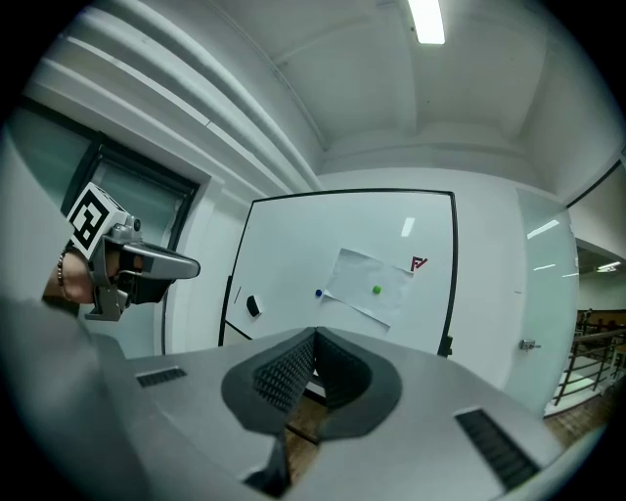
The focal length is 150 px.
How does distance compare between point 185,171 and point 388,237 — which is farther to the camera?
point 185,171

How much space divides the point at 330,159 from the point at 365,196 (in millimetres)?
1692

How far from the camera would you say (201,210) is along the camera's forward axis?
85.6 cm

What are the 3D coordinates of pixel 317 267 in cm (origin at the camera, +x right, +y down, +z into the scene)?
(1.4, 7.5, 67.2)

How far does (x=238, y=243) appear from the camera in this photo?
1153 millimetres

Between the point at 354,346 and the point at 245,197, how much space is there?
1.360 meters

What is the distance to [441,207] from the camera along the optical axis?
48.7 centimetres

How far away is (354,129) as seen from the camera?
5.865ft

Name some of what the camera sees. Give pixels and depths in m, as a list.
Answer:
- paper (368, 285): 0.557 m

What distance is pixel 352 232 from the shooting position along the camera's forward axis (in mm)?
638

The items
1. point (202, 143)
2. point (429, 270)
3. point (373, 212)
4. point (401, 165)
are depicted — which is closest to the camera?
point (429, 270)

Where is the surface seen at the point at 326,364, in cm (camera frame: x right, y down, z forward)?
(0.8, 7.5, 8.3)

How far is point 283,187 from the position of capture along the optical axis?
4.409 feet

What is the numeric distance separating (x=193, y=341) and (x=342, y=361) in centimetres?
134.6

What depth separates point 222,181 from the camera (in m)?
0.954

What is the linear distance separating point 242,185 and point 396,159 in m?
1.765

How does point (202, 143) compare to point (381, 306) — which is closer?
point (381, 306)

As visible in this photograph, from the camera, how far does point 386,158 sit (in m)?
1.568
